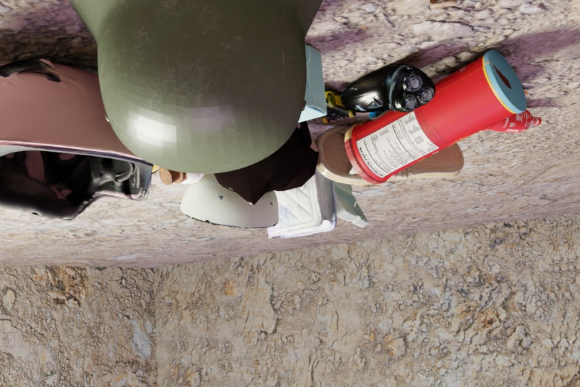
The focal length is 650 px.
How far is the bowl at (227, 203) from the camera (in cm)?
100.7
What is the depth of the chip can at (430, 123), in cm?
81.7
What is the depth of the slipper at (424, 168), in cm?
102.3
